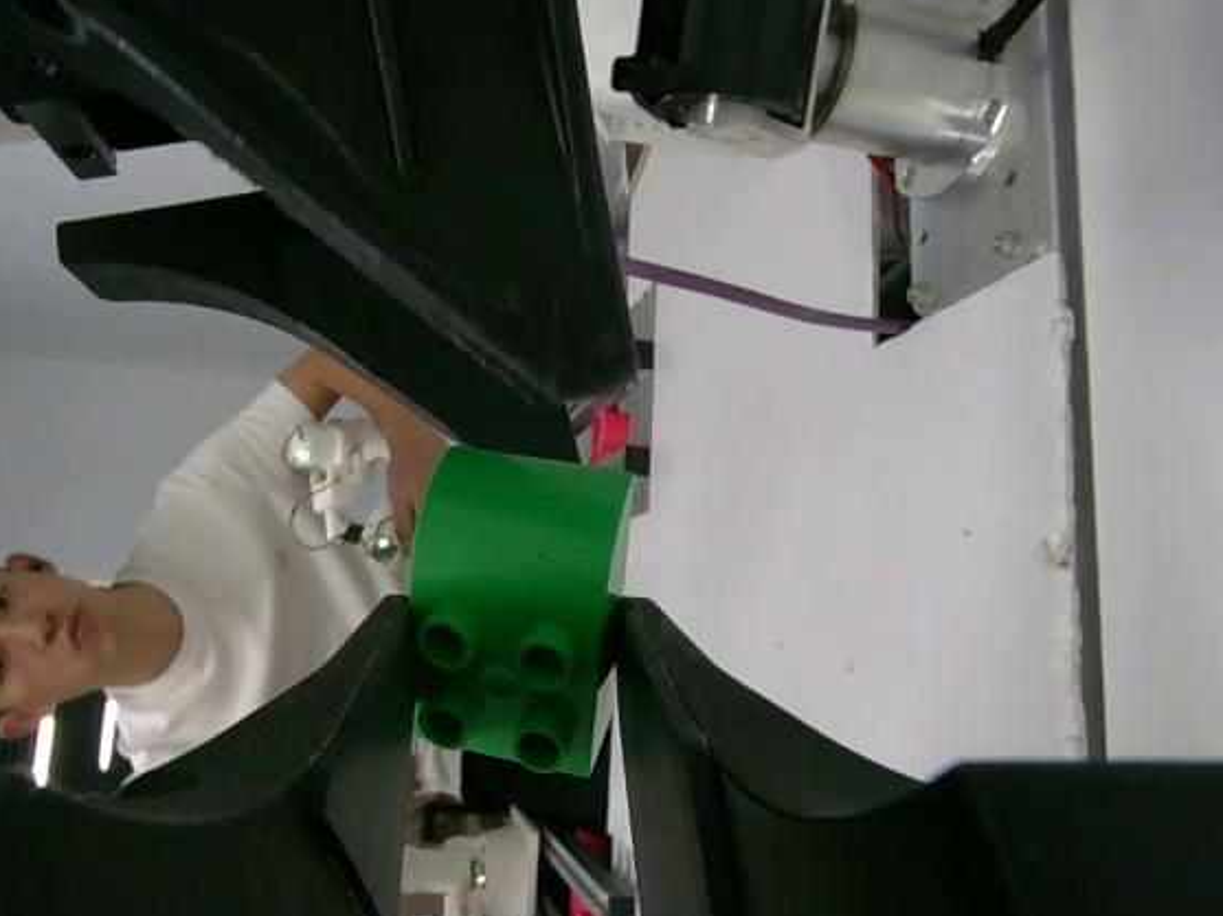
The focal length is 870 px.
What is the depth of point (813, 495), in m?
0.52
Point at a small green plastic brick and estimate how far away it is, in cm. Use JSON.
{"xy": [523, 539], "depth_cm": 12.9}
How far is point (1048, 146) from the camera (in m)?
0.35
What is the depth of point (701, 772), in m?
0.08
